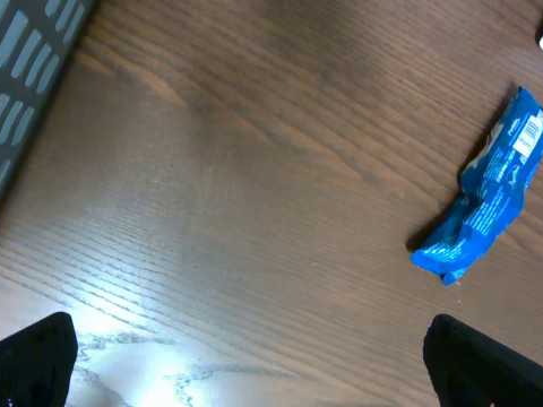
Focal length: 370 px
the blue packet distance (gripper tips) - 297 mm
the small barcode approach depth from the jaw tips - 229 mm
the small barcode left/right of gripper - right
